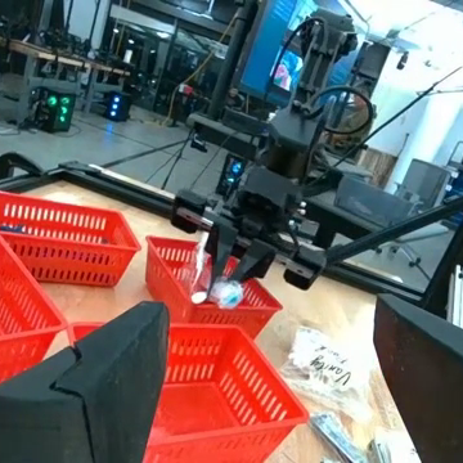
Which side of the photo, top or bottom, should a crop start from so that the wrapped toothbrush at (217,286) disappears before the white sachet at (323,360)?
Top

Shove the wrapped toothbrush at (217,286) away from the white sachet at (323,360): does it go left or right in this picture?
Left

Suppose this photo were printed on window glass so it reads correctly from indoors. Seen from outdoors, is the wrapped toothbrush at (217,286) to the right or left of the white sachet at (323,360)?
Right

